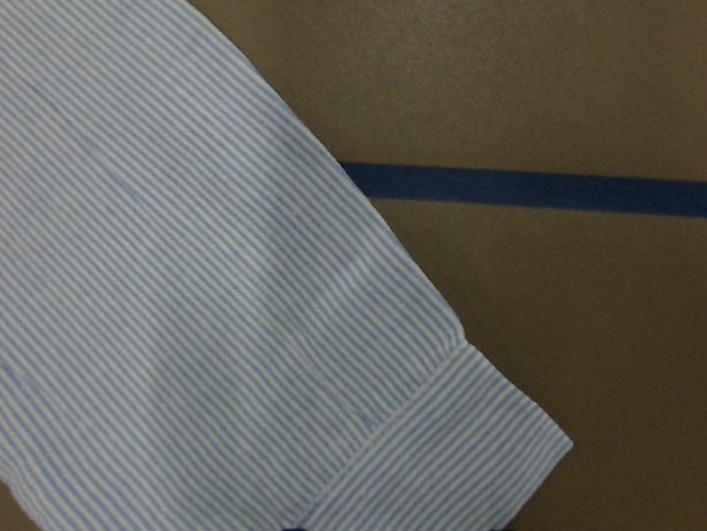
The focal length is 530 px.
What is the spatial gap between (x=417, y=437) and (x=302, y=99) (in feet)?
0.34

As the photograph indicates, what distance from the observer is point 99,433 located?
153 mm

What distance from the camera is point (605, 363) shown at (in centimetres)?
14.9

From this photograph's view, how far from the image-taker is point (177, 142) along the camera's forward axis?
159 millimetres

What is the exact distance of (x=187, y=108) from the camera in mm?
159

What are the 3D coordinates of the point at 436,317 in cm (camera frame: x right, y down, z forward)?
(2.3, 1.4, 14.8)

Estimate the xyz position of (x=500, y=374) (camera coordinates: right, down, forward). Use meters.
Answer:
(0.040, 0.030, 0.145)

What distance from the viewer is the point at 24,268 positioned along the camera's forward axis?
6.35 inches

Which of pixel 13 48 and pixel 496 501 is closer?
pixel 496 501

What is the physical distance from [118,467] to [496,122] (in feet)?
0.48

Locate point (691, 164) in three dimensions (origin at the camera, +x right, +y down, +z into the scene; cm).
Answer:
(9.5, -2.8, 14.9)

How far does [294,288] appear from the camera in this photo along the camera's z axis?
0.15 meters

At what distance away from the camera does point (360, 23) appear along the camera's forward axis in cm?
15.8

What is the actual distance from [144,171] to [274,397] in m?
0.08

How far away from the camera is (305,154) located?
15.5 cm

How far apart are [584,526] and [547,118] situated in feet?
0.38

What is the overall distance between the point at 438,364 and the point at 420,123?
0.227ft

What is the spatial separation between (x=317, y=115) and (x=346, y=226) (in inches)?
1.35

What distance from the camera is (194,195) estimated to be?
0.16 metres
